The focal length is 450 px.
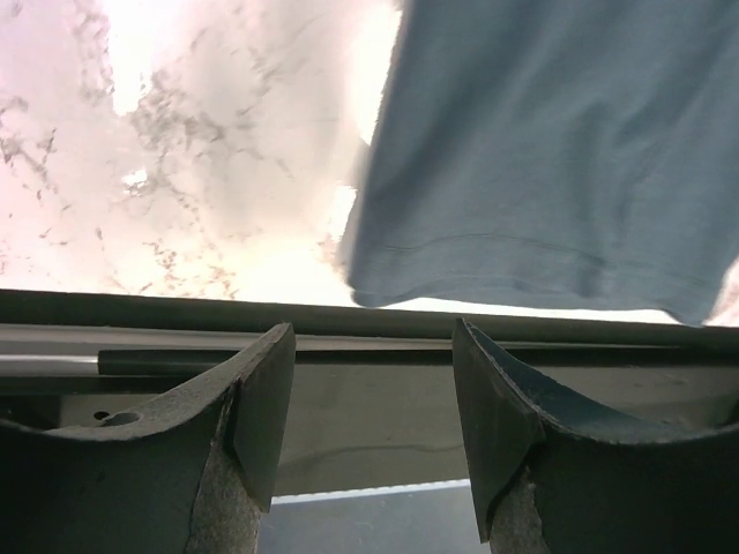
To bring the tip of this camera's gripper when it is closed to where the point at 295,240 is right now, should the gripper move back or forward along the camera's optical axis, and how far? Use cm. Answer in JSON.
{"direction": "forward", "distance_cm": 3.5}

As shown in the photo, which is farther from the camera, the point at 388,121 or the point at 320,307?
the point at 320,307

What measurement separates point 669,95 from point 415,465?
250mm

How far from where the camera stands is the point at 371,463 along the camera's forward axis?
11.24 inches

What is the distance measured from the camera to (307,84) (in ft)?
0.493

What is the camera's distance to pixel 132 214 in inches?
6.34

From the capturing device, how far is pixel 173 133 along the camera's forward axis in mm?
149

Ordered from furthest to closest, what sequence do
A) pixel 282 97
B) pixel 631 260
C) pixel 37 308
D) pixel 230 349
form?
pixel 631 260 → pixel 230 349 → pixel 37 308 → pixel 282 97

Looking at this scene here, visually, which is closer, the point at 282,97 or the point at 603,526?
the point at 603,526

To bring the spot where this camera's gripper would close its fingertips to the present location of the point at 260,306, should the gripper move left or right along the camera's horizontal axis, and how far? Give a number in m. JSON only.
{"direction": "left", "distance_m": 0.050}

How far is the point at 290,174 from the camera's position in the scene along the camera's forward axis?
16.7 cm

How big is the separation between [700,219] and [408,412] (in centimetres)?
19.0

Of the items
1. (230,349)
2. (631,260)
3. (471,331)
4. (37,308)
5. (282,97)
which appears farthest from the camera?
(631,260)

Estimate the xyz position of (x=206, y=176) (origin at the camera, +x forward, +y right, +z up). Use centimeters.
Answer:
(16.0, -6.0, 3.6)

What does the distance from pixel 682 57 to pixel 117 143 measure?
0.213 metres

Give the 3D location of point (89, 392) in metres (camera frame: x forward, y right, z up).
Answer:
(0.196, -0.125, -0.050)

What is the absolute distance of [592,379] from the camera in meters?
0.298

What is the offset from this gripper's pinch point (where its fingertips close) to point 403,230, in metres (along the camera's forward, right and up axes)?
(0.044, 0.013, 0.039)

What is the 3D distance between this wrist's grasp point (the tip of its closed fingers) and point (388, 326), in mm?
79

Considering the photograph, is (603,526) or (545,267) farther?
(545,267)

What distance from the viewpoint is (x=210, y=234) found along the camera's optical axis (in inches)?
6.83

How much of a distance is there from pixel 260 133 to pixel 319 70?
0.029 metres

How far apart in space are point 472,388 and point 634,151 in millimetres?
148

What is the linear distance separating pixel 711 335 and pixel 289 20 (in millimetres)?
333

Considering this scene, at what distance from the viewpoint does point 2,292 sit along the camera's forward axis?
167mm

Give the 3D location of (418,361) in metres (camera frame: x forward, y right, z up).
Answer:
(0.247, 0.023, -0.045)

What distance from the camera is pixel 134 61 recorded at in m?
0.134
